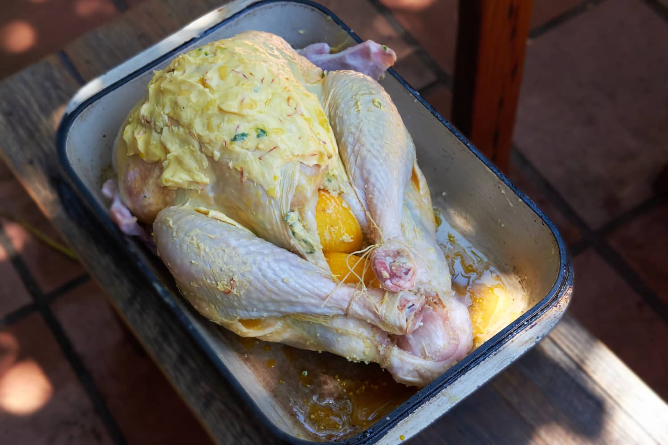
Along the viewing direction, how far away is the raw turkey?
70.7 centimetres

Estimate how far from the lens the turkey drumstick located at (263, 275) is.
67.8 centimetres

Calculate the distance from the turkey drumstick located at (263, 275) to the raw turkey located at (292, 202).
6.5 centimetres

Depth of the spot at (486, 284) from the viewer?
75.8 centimetres

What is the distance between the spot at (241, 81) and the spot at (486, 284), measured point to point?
26.0 centimetres

